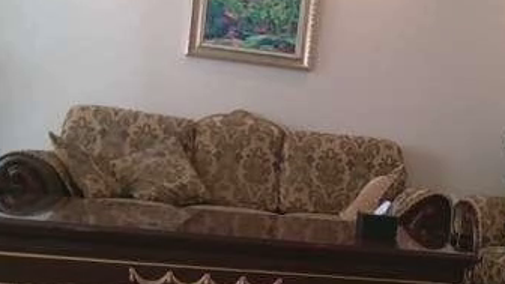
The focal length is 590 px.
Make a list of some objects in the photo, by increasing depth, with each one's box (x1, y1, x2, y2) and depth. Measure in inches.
- black tissue box: [356, 212, 398, 243]; 80.1 in
- gold patterned cushion: [50, 132, 122, 198]; 117.3 in
- gold patterned cushion: [111, 138, 207, 206]; 127.5 in
- gold patterned cushion: [340, 170, 400, 221]; 128.7 in
- gold patterned cushion: [60, 105, 194, 161]; 133.6 in
- gold patterned cushion: [194, 110, 286, 212]; 138.6 in
- gold patterned cushion: [280, 131, 406, 213]; 140.1 in

